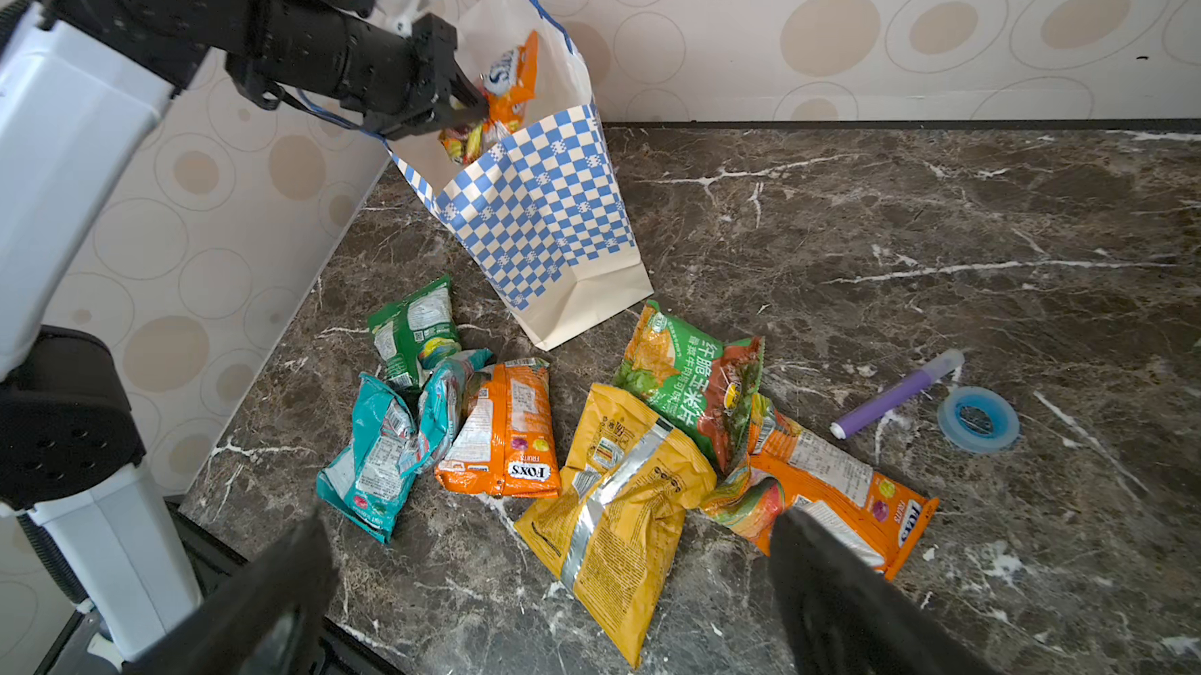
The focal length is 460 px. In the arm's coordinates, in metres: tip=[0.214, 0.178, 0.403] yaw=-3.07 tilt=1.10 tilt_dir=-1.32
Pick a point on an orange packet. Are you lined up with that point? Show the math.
Orange packet: at (498, 461)
Going straight down, the gripper lands at: (702, 601)
Gap right in the image: about -0.180 m
Gap up in the image: about 0.111 m
Image right, in the arm's axes = (cos(yaw), sin(yaw)) = (cos(-3.07), sin(-3.07)) = (-0.997, -0.072)
Image up, in the arm's axes = (-sin(yaw), cos(yaw)) = (0.072, -0.997)
Move = gap right * image right + gap up * image up = -0.180 * (-0.997, -0.072) + 0.111 * (0.072, -0.997) = (0.187, -0.098) m
Goal = tip + move = (0.214, 0.178) + (0.187, -0.098) = (0.401, 0.080) m
Distance to move = sqrt(0.187^2 + (-0.098)^2) = 0.211 m
Lined up (within 0.02 m)? 0.211 >= 0.02, so no
